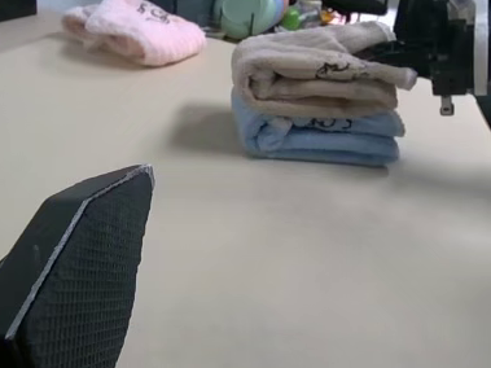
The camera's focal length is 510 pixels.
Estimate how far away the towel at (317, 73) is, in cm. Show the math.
True size ~ 13.4 cm
Opposite edges: (233, 82), (393, 66)
Size in the image = sqrt((393 - 233)**2 + (82 - 66)**2) = 161 px
Distance from the camera = focal length * true size / size in the image = 510 * 13.4 / 161 = 42.4 cm
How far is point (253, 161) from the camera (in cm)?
43.6
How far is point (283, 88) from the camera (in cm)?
42.4
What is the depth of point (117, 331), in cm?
8.0
